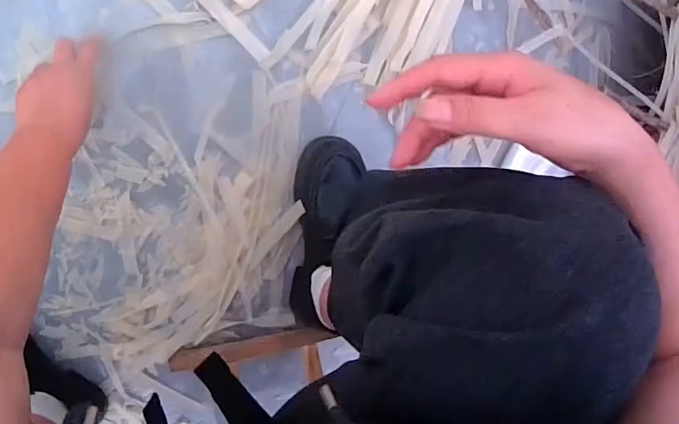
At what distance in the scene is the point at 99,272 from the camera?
1.829 feet

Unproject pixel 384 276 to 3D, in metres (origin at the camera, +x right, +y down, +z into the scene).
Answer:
(0.027, 0.038, 0.285)

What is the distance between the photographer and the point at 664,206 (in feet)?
0.830

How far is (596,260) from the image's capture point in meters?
0.216

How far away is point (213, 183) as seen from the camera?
57.3 centimetres

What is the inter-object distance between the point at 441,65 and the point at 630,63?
76.6 centimetres

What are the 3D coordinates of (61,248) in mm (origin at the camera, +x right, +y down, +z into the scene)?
(-332, 58, 532)

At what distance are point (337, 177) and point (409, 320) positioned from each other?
331mm

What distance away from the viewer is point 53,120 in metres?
0.371

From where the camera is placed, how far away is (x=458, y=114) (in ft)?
0.827

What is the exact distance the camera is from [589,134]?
24.9 centimetres

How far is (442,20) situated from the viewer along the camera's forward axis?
58.6 centimetres

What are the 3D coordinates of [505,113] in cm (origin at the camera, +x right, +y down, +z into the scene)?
(8.8, -4.8, 24.5)

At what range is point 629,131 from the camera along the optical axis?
25.2cm
